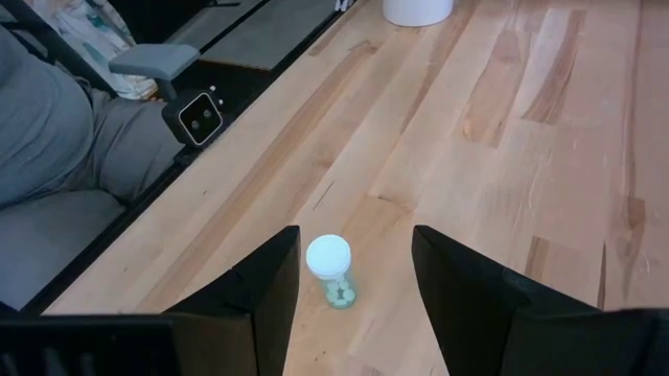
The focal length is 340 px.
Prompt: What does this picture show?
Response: Two black gripper fingers reach toward a small white-topped, greenish translucent object on a wooden table, with a person in grey clothing seated beside it.

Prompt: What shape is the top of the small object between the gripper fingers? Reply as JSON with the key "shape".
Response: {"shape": "round"}

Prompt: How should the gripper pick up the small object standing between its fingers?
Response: Close the fingers gently around its sides so it doesn't tip over or get crushed.

Prompt: Determine whether the white cap @ column 329, row 268 is located at a distance greater than 300 mm from the camera.
Response: Nope

Prompt: What is the direct line distance between pixel column 296, row 241 and the white cap @ column 329, row 268? Give it in mm.
Response: 106 mm

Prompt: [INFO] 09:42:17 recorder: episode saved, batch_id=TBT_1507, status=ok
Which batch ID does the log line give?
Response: TBT_1507

